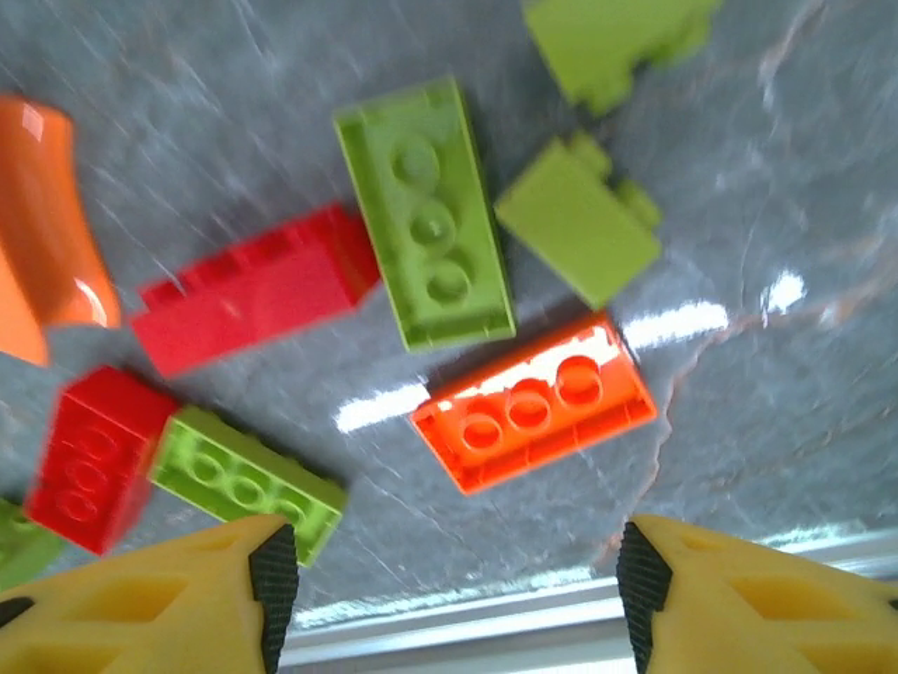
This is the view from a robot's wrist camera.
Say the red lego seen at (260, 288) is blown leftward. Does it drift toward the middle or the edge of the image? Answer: The edge
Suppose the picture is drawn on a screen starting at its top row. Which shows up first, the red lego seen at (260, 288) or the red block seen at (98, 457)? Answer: The red lego
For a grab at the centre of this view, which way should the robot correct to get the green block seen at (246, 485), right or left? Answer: Left
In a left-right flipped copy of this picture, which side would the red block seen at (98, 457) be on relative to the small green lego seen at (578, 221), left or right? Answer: Right
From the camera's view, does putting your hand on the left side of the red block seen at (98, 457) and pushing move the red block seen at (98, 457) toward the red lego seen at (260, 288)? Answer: Yes
